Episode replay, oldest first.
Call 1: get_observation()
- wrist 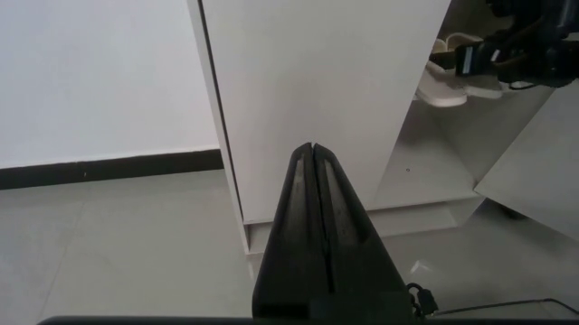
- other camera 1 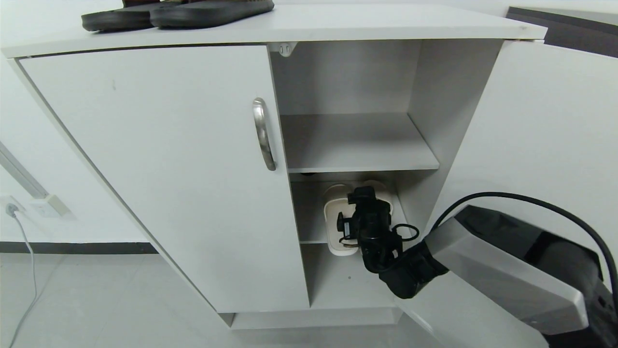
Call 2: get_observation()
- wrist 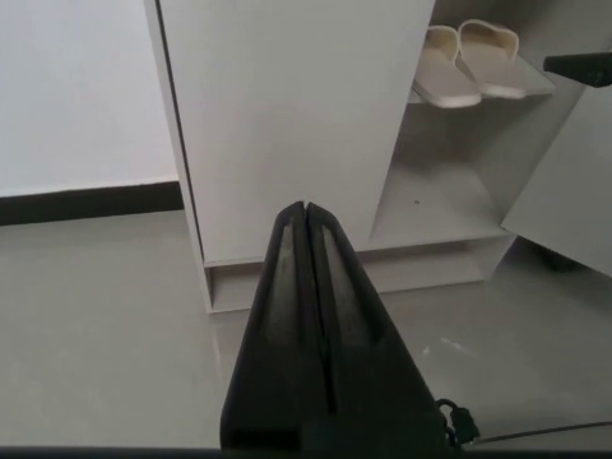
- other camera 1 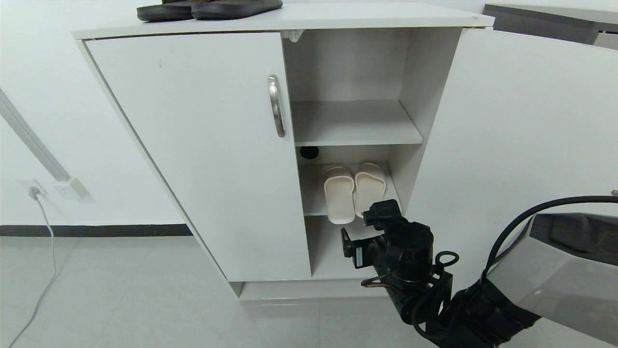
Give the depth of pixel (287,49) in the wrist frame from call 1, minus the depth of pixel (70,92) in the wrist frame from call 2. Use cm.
-29.3 centimetres

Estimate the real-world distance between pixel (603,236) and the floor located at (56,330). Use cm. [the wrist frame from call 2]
73.7 centimetres

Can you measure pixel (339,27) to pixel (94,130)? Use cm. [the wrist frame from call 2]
43.6 centimetres

